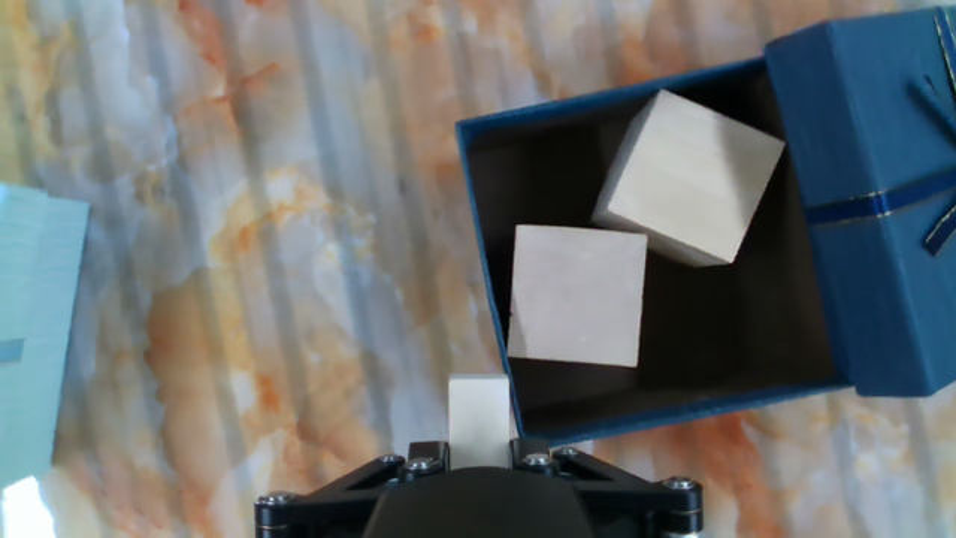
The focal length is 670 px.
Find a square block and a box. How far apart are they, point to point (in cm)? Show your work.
Square block: at (578, 266), depth ≈ 29.9 cm
Box: at (755, 345), depth ≈ 35.8 cm
Gap across the image ≈ 10.9 cm
Depth gap = 35.8 − 29.9 = 5.9 cm
Total distance = √(gap across the image² + depth gap²) = √(10.9² + 5.9²) = 12.4 cm
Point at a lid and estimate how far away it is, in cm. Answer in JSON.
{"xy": [858, 67], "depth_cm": 26.5}
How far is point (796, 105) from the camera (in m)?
0.278
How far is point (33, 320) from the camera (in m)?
0.331
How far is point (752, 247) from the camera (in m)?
0.357
